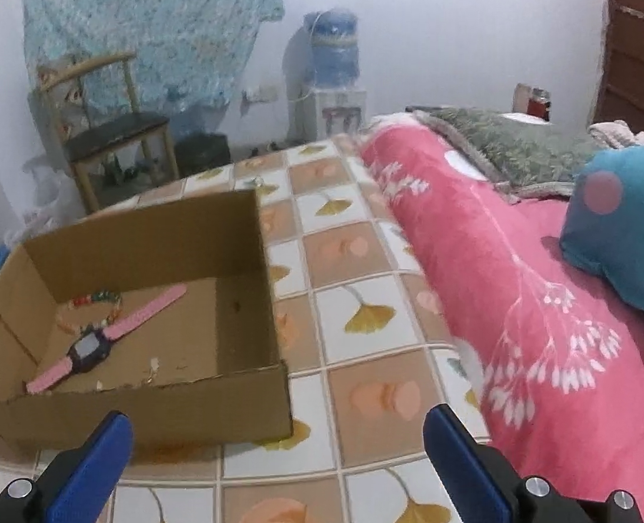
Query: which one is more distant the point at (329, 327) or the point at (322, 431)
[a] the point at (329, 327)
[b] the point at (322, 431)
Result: a
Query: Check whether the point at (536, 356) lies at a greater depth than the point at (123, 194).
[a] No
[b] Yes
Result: a
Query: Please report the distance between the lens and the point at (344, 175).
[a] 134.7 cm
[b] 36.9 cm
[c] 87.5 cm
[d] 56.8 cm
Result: d
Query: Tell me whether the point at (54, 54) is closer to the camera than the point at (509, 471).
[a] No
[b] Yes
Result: a
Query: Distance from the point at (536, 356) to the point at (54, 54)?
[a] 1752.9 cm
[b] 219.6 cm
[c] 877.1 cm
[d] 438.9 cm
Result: b
